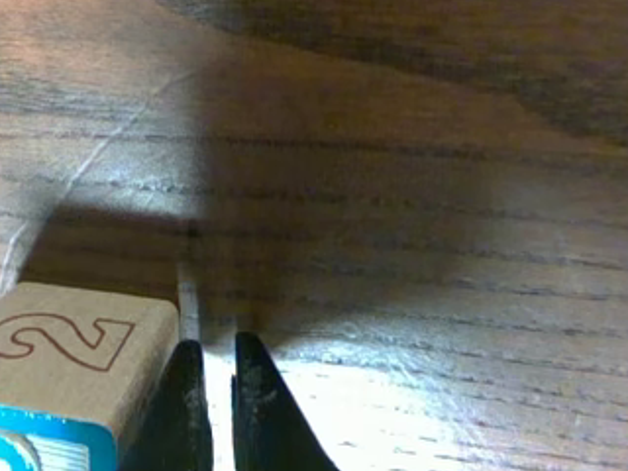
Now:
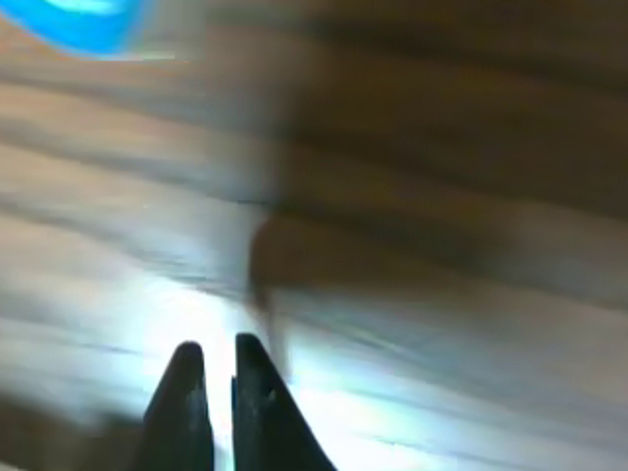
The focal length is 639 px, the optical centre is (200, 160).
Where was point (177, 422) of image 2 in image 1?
on the gripper
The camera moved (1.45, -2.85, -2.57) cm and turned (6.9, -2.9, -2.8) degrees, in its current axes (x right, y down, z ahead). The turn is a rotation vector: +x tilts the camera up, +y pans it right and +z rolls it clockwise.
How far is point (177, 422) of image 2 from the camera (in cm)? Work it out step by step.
Match in image 1: it moves with the camera, so can't triangulate
Estimated depth ≈ 6.7 cm
